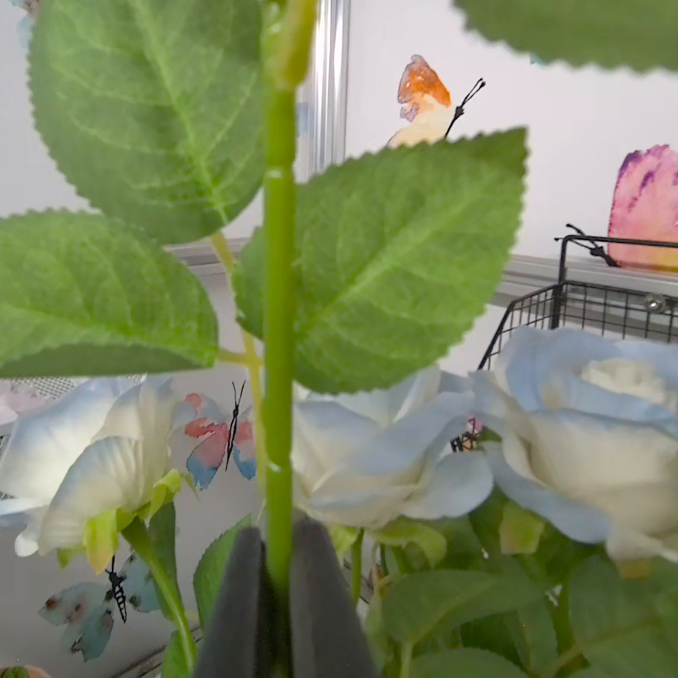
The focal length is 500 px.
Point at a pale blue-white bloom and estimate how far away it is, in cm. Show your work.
Position in the image: (597, 407)
Edge pixels: (605, 543), (636, 341)
Size in pixels = √((636 - 605)² + (543 - 341)²) = 204 px
Real size ≈ 6.0 cm
Distance = focal length · real size / size in pixels = 500 · 6.0 / 204 = 14.7 cm
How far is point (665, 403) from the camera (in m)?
0.14
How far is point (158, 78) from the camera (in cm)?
7.7
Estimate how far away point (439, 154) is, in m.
0.08
